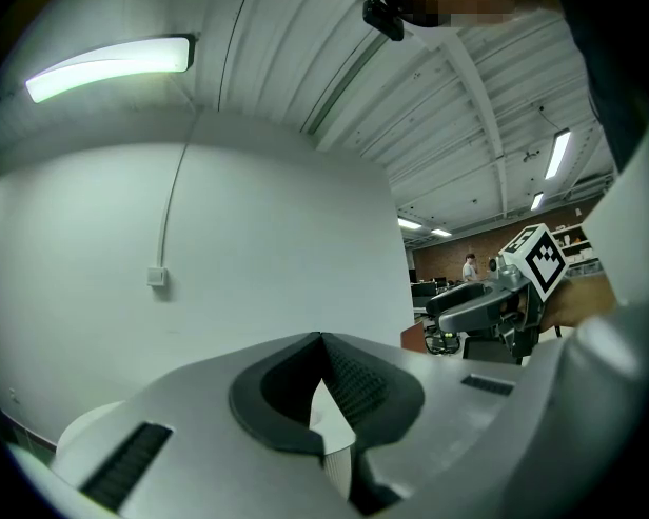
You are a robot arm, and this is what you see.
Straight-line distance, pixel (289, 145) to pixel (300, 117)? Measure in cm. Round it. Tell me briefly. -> The straight-line distance between pixel (289, 145) and pixel (300, 117) is 31 centimetres.
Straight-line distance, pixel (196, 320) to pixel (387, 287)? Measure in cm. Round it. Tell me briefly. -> The straight-line distance between pixel (196, 320) and pixel (387, 287) is 143 centimetres.
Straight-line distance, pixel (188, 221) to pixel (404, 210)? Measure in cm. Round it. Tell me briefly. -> The straight-line distance between pixel (188, 221) and pixel (404, 210) is 367 centimetres.
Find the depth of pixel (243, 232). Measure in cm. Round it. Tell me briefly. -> Pixel (243, 232) has a depth from the camera of 83 centimetres.
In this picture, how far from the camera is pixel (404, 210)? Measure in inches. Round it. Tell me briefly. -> In this image, the depth of pixel (404, 210) is roughly 127 inches.
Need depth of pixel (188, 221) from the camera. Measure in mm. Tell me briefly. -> Pixel (188, 221) sits 673 millimetres from the camera.
